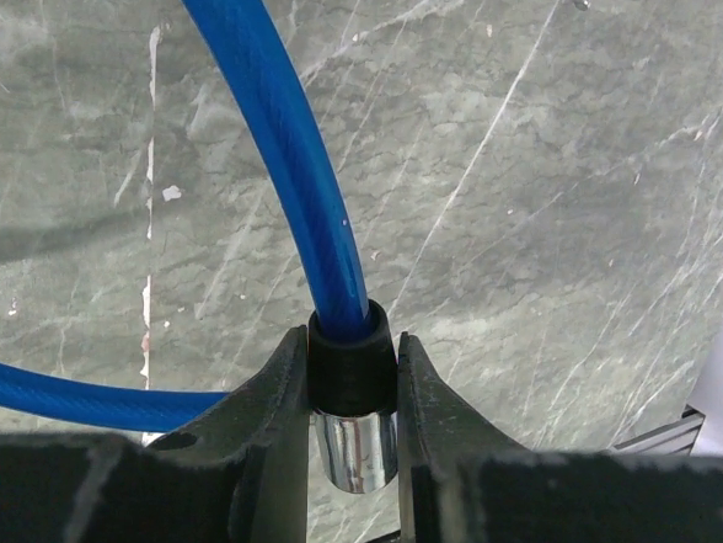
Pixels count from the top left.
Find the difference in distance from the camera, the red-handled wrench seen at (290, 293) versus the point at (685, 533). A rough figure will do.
No red-handled wrench in view
